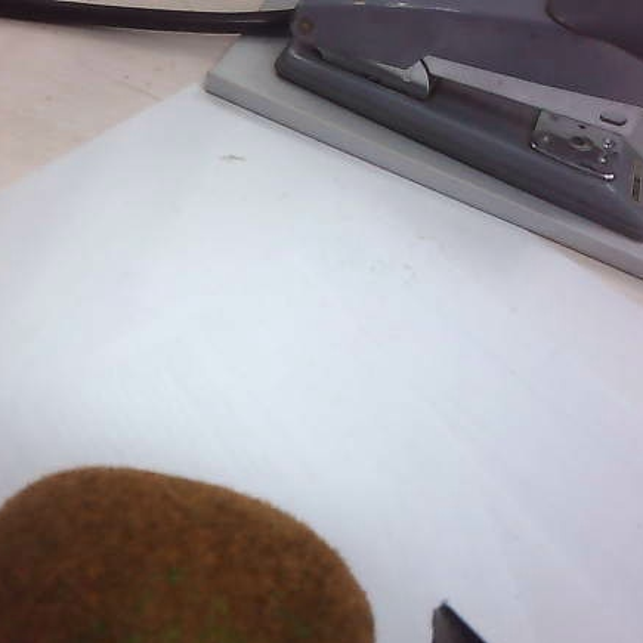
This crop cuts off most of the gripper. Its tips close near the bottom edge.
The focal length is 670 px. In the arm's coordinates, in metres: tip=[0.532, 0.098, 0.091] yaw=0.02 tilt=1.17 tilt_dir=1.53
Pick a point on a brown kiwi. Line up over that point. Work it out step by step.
Brown kiwi: at (116, 587)
Spot straight below the gripper: (168, 614)
Error right in the image ≈ -0.008 m
Error up in the image ≈ 0.002 m
Image right, in the arm's axes = (cos(yaw), sin(yaw)) = (cos(0.02), sin(0.02)) = (1.000, 0.020)
Image up, in the arm's axes = (-sin(yaw), cos(yaw)) = (-0.020, 1.000)
Move = error right × image right + error up × image up = -0.008 × (1.000, 0.020) + 0.002 × (-0.020, 1.000) = (-0.008, 0.002) m
Goal = tip + move = (0.532, 0.098) + (-0.008, 0.002) = (0.524, 0.100) m
Distance to move = √((-0.008)² + 0.002²) = 0.008 m
Lined up before moving (within 0.02 m)? 0.008 < 0.02, so yes
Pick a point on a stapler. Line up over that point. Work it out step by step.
Stapler: at (534, 92)
Spot straight below the gripper: (168, 614)
Error right in the image ≈ 0.100 m
Error up in the image ≈ 0.162 m
Image right, in the arm's axes = (cos(yaw), sin(yaw)) = (cos(0.02), sin(0.02)) = (1.000, 0.020)
Image up, in the arm's axes = (-sin(yaw), cos(yaw)) = (-0.020, 1.000)
Move = error right × image right + error up × image up = 0.100 × (1.000, 0.020) + 0.162 × (-0.020, 1.000) = (0.097, 0.164) m
Goal = tip + move = (0.532, 0.098) + (0.097, 0.164) = (0.629, 0.262) m
Distance to move = √(0.097² + 0.164²) = 0.191 m
Lined up before moving (within 0.02 m)? 0.191 ≥ 0.02, so no
